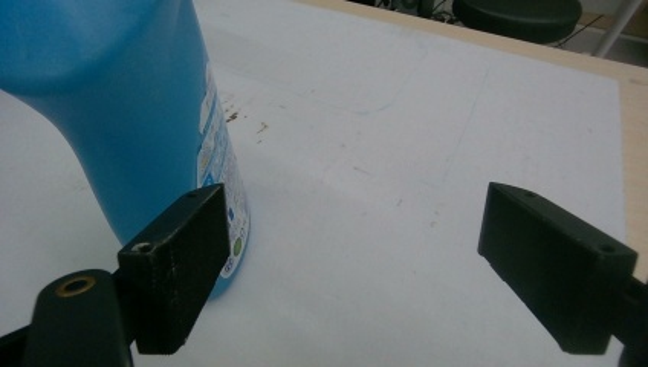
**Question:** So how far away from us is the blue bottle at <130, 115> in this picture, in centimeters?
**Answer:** 10.0

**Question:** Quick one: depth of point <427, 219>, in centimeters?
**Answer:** 22.8

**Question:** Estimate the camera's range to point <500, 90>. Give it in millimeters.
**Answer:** 336

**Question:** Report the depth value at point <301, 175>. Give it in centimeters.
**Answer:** 25.5

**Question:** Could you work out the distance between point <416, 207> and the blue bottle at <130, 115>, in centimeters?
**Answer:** 18.8

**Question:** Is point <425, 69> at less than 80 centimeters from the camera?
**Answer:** Yes.

